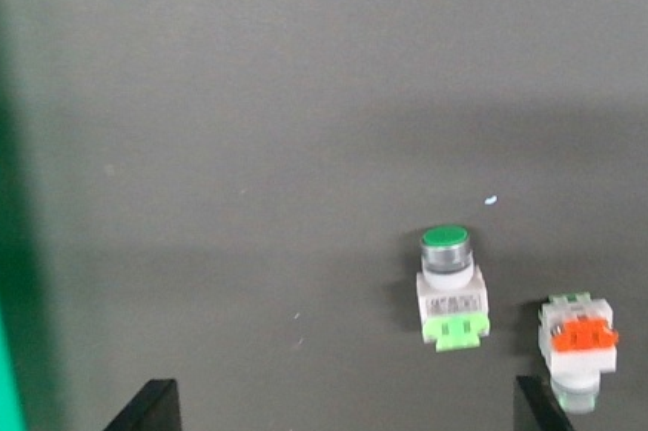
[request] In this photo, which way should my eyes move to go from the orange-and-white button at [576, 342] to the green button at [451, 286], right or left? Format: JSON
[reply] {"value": "left"}
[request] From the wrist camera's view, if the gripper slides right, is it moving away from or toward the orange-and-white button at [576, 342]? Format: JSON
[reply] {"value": "toward"}
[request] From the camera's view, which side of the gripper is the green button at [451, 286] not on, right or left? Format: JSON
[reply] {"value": "left"}
